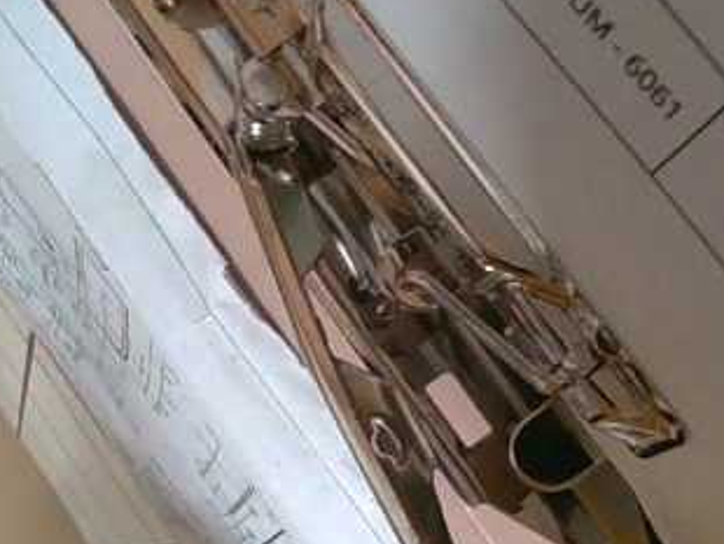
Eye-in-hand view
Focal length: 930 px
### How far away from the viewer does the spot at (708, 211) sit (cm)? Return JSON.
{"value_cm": 6.3}

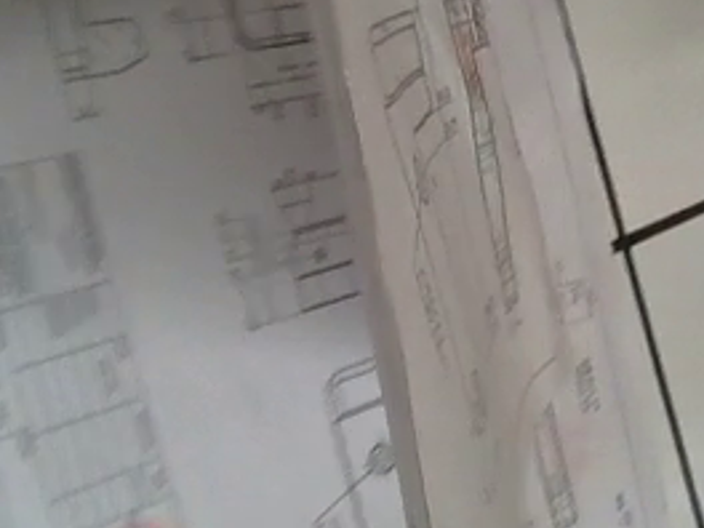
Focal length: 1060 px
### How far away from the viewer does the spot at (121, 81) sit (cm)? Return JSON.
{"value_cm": 22.8}

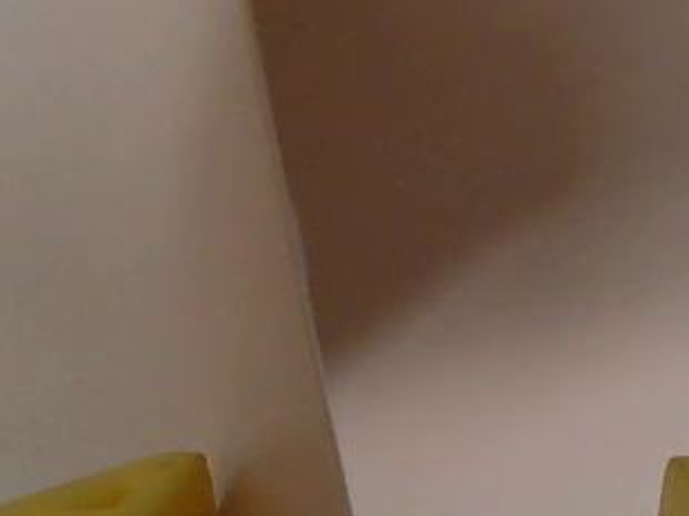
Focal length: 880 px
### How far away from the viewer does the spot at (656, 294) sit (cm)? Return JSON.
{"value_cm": 18.0}

